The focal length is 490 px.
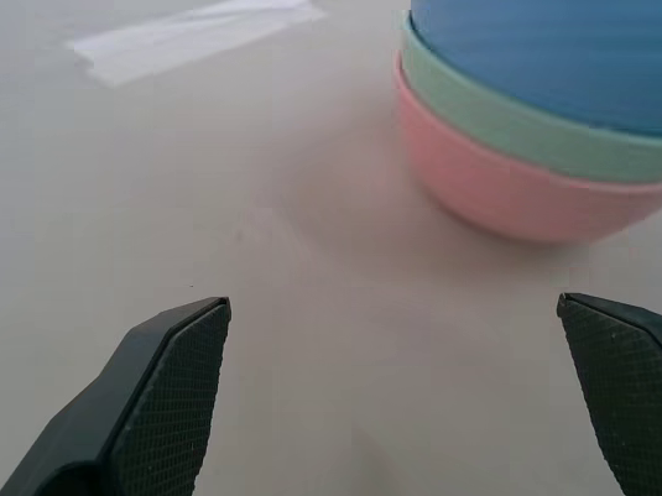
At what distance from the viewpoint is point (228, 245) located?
20.4cm

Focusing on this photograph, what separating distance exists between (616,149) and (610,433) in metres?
0.103

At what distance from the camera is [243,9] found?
0.374m

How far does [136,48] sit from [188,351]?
302 mm

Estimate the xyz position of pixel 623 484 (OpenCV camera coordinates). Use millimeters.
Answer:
(48, 39, 75)

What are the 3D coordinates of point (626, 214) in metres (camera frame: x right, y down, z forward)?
(0.107, -0.012, 0.171)

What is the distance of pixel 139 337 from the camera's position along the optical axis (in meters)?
0.075

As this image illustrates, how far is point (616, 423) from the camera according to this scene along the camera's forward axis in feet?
0.254

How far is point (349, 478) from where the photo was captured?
0.129 metres

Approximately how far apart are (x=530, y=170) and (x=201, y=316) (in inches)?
4.88

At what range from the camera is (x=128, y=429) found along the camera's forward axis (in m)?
0.059

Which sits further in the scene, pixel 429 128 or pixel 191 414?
pixel 429 128

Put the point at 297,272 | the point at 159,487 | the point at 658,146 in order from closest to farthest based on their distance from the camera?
1. the point at 159,487
2. the point at 658,146
3. the point at 297,272

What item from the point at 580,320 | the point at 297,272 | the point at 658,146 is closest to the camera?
the point at 580,320

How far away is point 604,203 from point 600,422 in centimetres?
10.6

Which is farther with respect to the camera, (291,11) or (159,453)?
(291,11)

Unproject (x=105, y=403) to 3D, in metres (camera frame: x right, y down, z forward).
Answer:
(-0.028, 0.020, 0.061)

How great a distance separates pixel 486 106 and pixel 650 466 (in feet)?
0.392

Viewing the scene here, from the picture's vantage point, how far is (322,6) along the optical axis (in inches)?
15.32

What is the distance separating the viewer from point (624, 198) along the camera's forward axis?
162 mm

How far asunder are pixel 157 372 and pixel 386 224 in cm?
16.2

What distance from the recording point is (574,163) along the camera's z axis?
0.512ft

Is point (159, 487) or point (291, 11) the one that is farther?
point (291, 11)
